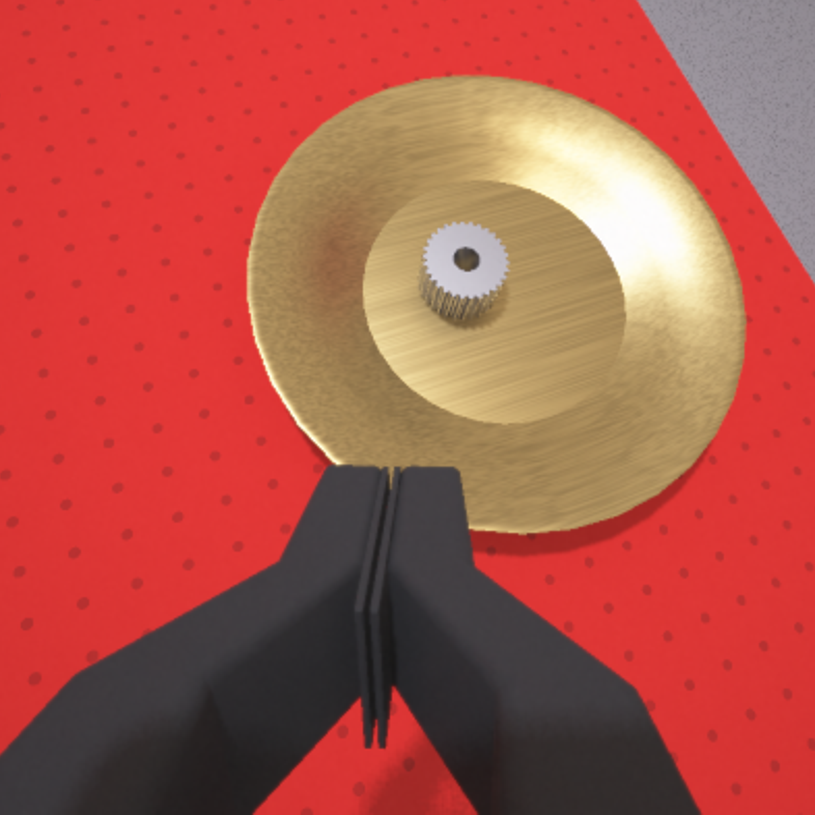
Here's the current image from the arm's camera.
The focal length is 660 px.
- fingertips → the plate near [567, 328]: 0.190 m
- tool-frame move to pixel [598, 9]: Right by 0.082 m, up by 0.080 m, forward by 0.326 m
- left/right shift for pixel [81, 297]: Left by 0.138 m
- lateral correction for pixel [218, 247]: Left
